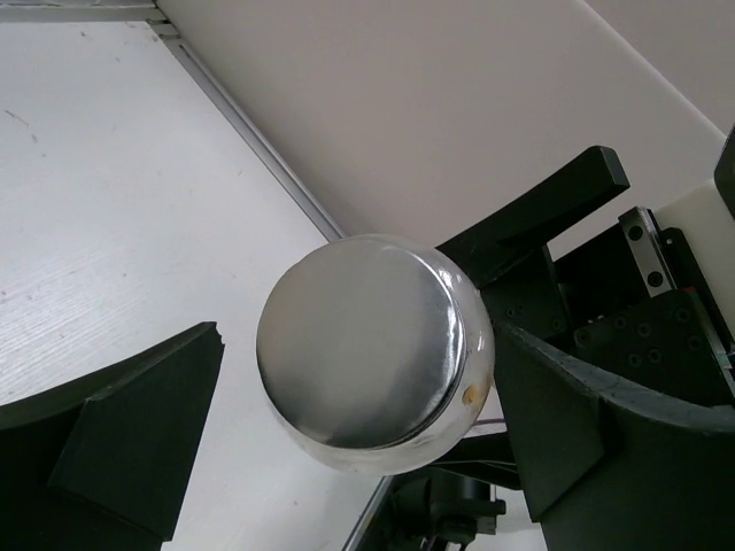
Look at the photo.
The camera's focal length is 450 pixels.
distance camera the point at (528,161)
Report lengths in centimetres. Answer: 57.1 centimetres from the camera.
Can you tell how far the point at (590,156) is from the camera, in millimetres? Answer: That's 172 millimetres.
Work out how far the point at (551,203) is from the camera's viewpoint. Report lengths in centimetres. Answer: Maybe 18.2 centimetres.
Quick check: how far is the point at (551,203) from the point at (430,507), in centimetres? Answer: Looks like 38.8 centimetres.
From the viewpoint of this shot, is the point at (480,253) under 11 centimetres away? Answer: no
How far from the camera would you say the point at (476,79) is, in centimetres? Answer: It's 55.3 centimetres away.
